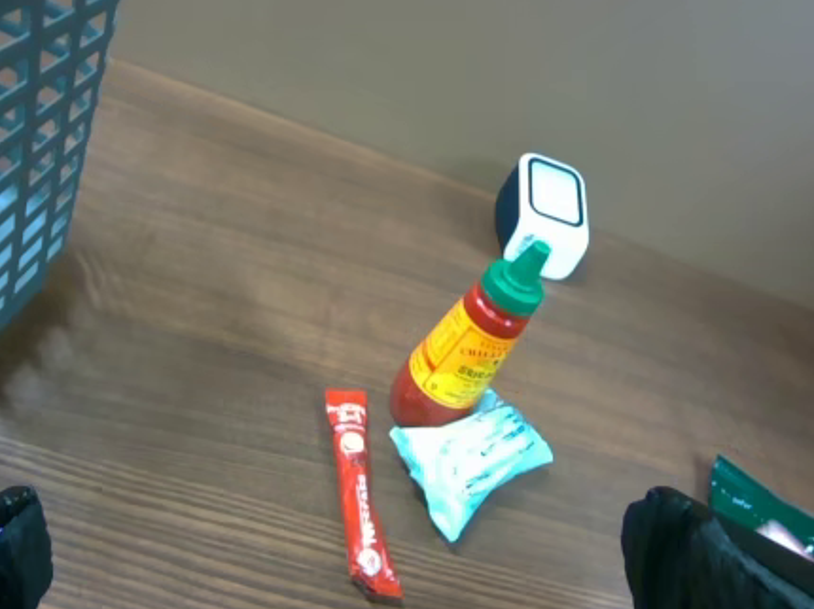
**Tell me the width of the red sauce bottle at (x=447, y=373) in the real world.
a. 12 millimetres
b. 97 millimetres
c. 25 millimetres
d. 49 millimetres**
d.

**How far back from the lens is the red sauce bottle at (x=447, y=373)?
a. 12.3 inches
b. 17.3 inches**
b.

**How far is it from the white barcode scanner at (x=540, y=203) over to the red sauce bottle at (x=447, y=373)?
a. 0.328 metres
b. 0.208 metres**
a.

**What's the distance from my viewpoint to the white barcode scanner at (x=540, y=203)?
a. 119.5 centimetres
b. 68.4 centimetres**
b.

